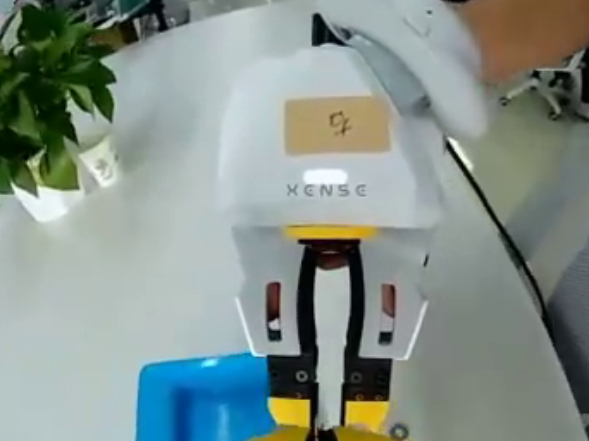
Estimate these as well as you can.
Okay, how far behind point (126,381) does point (43,259) sit? Use centimetres.
Answer:
15.7 cm
Give me the range from the camera to point (73,216). Use centimetres.
Answer:
52.4 cm
By how much does the camera's distance to point (555,171) exceed its distance to point (438,428)? Use centimetres.
Answer:
5.7 cm
